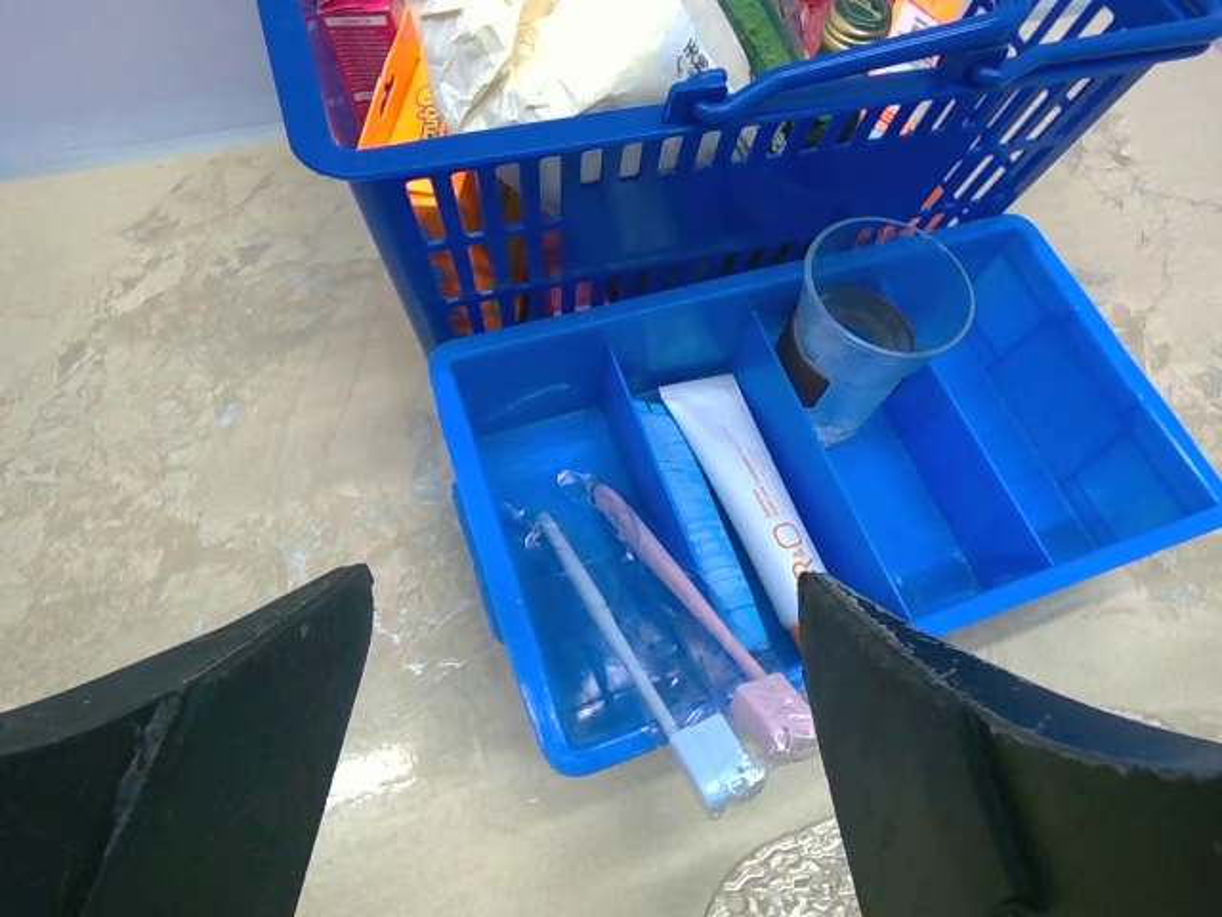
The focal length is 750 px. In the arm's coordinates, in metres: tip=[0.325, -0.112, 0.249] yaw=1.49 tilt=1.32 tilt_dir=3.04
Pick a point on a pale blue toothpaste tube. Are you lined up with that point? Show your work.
Pale blue toothpaste tube: pixel (718, 568)
Where the gripper would land if lowered straight down: (567, 711)
Error right in the image ≈ 0.074 m
Error up in the image ≈ 0.078 m
Image right, in the arm's axes = (cos(yaw), sin(yaw)) = (cos(1.49), sin(1.49)) = (0.081, 0.997)
Image up, in the arm's axes = (-sin(yaw), cos(yaw)) = (-0.997, 0.081)
Move = error right * image right + error up * image up = 0.074 * (0.081, 0.997) + 0.078 * (-0.997, 0.081) = (-0.072, 0.080) m
Goal = tip + move = (0.325, -0.112) + (-0.072, 0.080) = (0.253, -0.032) m
Length of the move = sqrt((-0.072)^2 + 0.080^2) = 0.108 m
Lined up (within 0.02 m)? 0.108 >= 0.02, so no
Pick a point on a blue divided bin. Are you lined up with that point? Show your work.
Blue divided bin: pixel (1024, 467)
Where the gripper would land if lowered straight down: (567, 711)
Error right in the image ≈ 0.271 m
Error up in the image ≈ 0.155 m
Image right, in the arm's axes = (cos(yaw), sin(yaw)) = (cos(1.49), sin(1.49)) = (0.081, 0.997)
Image up, in the arm's axes = (-sin(yaw), cos(yaw)) = (-0.997, 0.081)
Move = error right * image right + error up * image up = 0.271 * (0.081, 0.997) + 0.155 * (-0.997, 0.081) = (-0.133, 0.283) m
Goal = tip + move = (0.325, -0.112) + (-0.133, 0.283) = (0.192, 0.171) m
Length of the move = sqrt((-0.133)^2 + 0.283^2) = 0.313 m
Lined up (within 0.02 m)? 0.313 >= 0.02, so no
